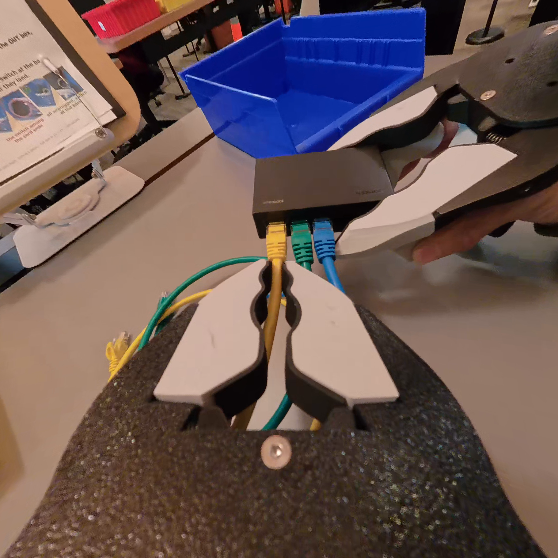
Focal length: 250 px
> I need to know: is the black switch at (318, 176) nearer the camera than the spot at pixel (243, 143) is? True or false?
true
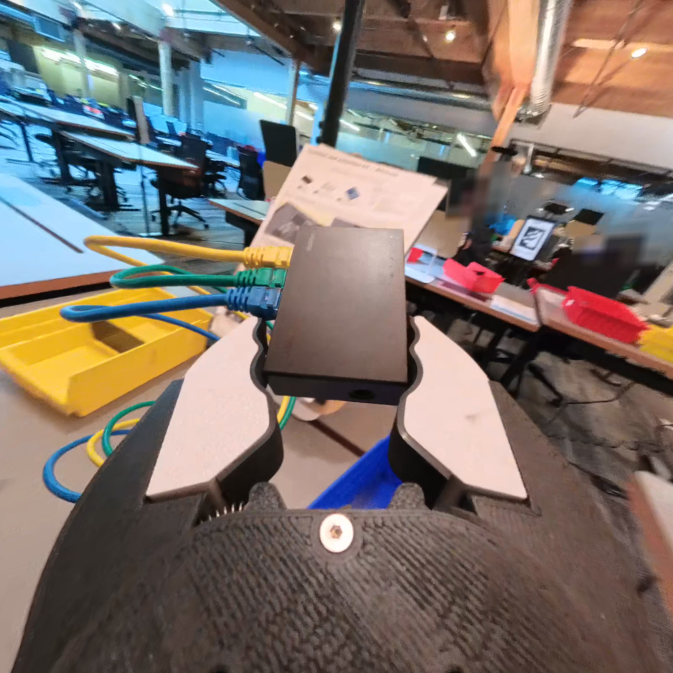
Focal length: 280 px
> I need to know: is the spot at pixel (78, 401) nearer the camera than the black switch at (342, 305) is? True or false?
false
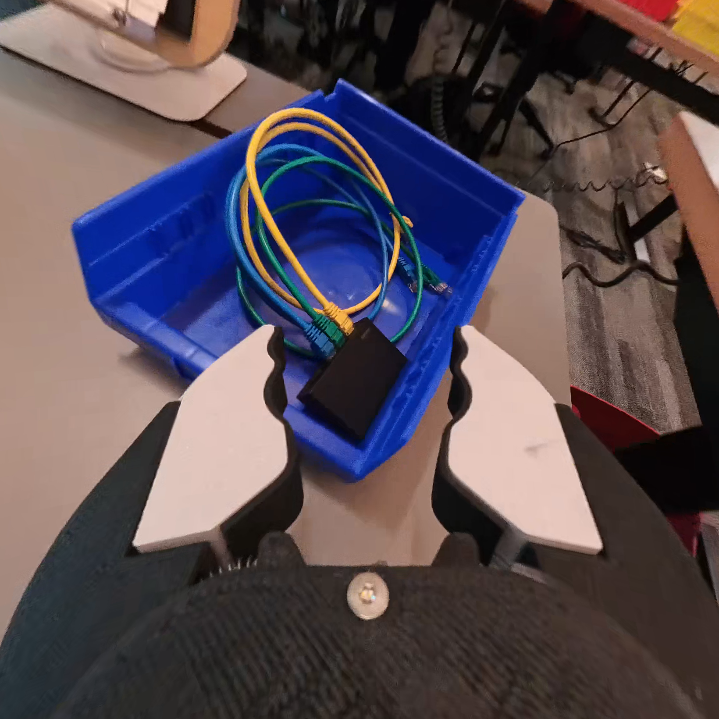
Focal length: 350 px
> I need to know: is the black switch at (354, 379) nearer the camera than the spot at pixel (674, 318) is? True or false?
true
